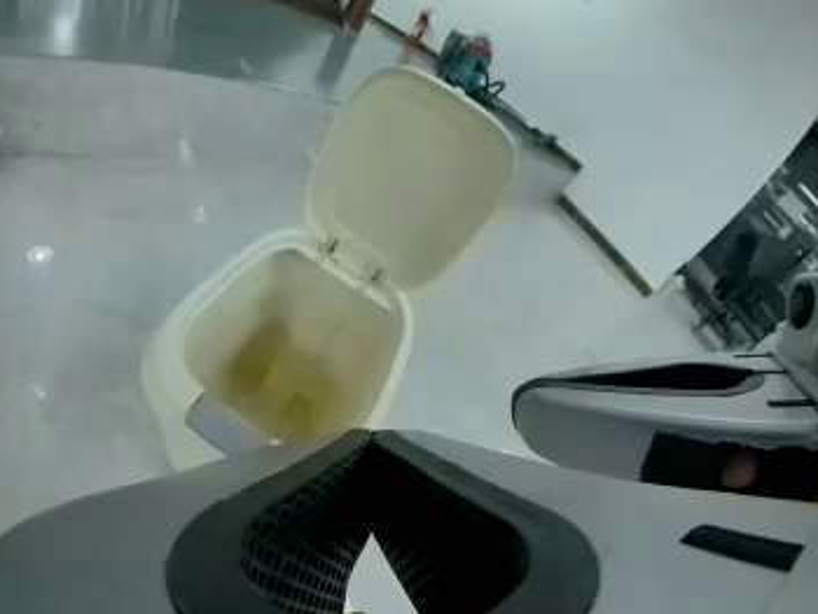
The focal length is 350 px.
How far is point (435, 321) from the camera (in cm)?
105.0
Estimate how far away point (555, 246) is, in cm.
198.4
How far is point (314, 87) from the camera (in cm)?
117.7
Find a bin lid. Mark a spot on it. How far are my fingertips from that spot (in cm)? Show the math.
Where the fingertips would meet: at (387, 421), depth ≈ 11.0 cm
Bin lid: at (412, 171), depth ≈ 35.3 cm
Ahead = object depth - fingertip depth = 35.3 - 11.0 = 24.3 cm
Right of the fingertips ≈ 4.3 cm
Down from the fingertips ≈ -14.3 cm
Total distance = sqrt(ahead^2 + right^2 + down^2) = sqrt(24.3^2 + 4.3^2 + (-14.3)^2) = 28.5 cm
